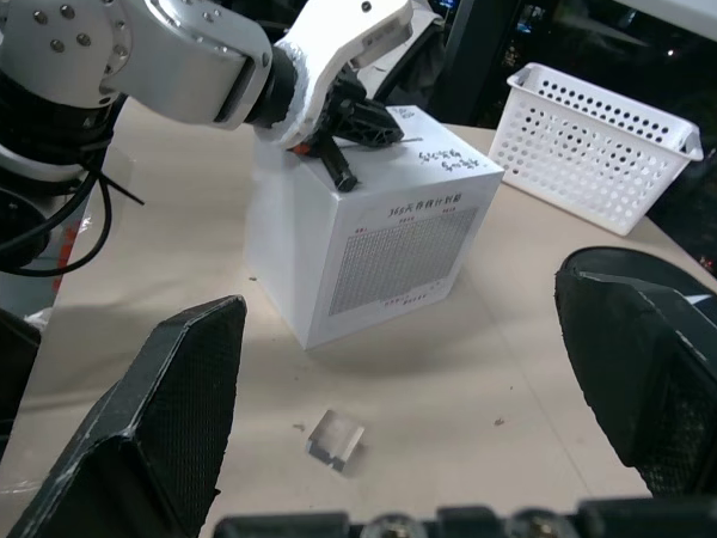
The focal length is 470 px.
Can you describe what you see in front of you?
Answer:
I see a tabletop with a white box printed with Chinese text and a grid, a white perforated basket, a small clear block-like object, and another robot arm reaching over the box.
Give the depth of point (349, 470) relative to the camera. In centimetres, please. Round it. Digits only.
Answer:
31
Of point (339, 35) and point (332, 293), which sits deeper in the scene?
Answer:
point (332, 293)
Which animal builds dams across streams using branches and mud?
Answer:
The beaver
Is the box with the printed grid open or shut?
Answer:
It looks shut.
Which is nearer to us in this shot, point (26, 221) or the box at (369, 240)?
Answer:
point (26, 221)
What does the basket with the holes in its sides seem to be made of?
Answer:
It seems to be made of plastic.
